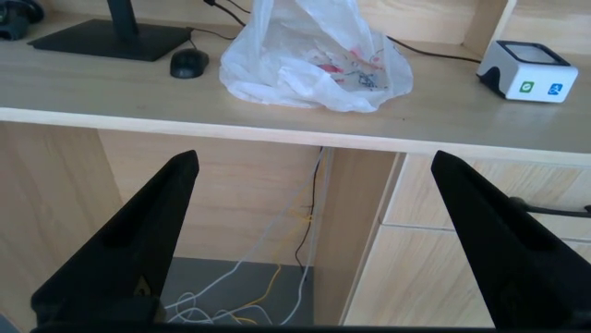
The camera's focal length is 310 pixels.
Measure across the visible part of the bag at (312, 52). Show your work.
True size ≈ 29.0 cm
Edges: (229, 47), (405, 59)
Size in the image = √((405 - 229)² + (59 - 47)²) = 176 px
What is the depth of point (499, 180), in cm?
41.0
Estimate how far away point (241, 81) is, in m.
0.416
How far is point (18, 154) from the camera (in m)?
0.693
